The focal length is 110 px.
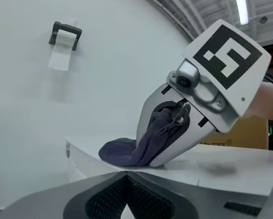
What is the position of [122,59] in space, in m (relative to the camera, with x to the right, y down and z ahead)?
(-0.108, -0.404, 0.856)

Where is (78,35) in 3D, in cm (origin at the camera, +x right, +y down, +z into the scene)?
(-33.4, -44.4, 54.1)

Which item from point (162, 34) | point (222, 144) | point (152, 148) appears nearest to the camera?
point (152, 148)

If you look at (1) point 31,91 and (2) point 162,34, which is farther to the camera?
(2) point 162,34

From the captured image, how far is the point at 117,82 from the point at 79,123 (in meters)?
0.399

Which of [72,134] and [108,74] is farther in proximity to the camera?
[108,74]

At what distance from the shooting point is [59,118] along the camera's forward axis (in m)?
0.509

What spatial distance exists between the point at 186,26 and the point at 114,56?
269.5 cm

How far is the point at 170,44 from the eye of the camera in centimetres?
151.4

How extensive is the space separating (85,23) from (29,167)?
98.3 centimetres

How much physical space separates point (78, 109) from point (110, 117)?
221mm

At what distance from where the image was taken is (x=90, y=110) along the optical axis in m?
0.638

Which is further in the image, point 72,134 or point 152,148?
point 72,134

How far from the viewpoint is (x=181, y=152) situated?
0.416ft

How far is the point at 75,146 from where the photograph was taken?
25.0 cm

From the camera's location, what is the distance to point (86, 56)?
2.142 feet

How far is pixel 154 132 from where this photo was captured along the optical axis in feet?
0.431

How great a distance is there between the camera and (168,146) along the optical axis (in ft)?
0.434

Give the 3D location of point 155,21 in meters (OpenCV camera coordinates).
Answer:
(0.282, -1.236, 1.347)

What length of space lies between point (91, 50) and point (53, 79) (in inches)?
12.81

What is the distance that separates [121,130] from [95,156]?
1.960 feet

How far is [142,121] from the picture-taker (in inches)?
6.29

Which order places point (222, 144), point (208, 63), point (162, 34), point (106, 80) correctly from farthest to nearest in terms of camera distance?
1. point (162, 34)
2. point (106, 80)
3. point (222, 144)
4. point (208, 63)
